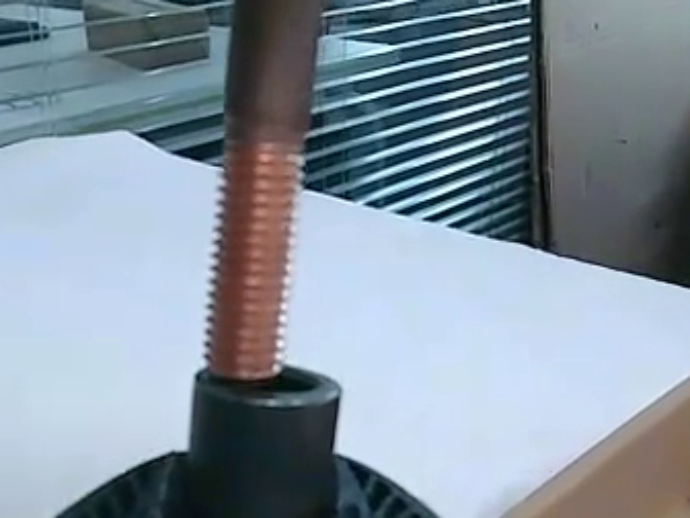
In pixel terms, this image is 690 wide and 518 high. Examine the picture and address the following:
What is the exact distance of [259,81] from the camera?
11.5 cm

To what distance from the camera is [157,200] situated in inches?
22.26

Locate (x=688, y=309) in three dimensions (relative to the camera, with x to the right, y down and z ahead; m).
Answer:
(0.157, 0.024, 0.441)

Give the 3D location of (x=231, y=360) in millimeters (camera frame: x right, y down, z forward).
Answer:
(-15, 13, 118)

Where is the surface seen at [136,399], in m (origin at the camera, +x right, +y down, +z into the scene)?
(-0.079, 0.053, 0.344)

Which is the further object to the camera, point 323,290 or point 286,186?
point 323,290

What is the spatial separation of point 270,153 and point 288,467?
0.130 ft

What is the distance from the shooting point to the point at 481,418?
1.127ft

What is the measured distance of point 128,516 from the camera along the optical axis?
112 mm

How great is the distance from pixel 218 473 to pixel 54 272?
0.36 metres

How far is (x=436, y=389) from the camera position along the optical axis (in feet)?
1.19

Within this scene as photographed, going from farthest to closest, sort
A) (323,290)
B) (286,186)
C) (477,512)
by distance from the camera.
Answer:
1. (323,290)
2. (477,512)
3. (286,186)

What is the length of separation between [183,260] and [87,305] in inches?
2.70

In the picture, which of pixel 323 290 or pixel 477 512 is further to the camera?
pixel 323 290

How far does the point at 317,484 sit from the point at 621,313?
34.1cm

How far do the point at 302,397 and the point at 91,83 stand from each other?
946 millimetres

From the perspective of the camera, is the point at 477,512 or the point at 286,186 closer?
the point at 286,186

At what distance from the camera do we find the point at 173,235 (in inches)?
20.16

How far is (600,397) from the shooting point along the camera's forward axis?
36.3 cm

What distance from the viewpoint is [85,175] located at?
0.61 meters

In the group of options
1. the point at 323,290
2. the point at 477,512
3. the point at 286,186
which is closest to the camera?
the point at 286,186

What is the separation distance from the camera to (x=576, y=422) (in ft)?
1.13

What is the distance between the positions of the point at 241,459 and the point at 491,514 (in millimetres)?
193
